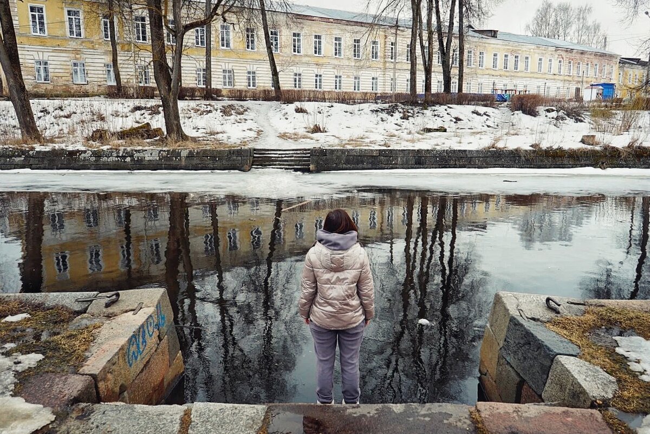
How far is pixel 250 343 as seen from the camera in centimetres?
457

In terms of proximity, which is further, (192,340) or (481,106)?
(481,106)

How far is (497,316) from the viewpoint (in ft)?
13.7

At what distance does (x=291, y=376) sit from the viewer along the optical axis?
4094 millimetres

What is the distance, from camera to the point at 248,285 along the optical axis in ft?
19.8

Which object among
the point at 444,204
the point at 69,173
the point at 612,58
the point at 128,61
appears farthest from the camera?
the point at 612,58

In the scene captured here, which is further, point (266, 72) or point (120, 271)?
point (266, 72)

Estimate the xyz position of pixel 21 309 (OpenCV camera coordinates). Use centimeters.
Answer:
(-268, 82, 420)

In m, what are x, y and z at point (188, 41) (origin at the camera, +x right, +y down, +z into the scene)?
(-12.15, -15.63, 42.25)

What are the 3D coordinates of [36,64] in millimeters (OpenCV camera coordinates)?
(-22552, -11942, 36969)

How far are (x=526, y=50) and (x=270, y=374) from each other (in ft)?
209

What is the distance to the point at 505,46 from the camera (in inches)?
2244

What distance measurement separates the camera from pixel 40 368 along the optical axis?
3.22m

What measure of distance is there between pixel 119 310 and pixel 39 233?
5.64 m

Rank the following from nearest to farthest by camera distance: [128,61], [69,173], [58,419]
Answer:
[58,419] < [69,173] < [128,61]

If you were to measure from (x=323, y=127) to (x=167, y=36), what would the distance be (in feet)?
64.8

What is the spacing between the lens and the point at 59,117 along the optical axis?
82.8ft

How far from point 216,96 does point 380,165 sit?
17032 mm

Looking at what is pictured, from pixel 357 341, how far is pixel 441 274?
3.20 meters

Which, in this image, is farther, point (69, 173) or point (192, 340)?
point (69, 173)

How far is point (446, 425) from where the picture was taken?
283 centimetres

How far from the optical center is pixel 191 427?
9.00 feet

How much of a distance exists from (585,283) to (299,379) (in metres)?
4.17
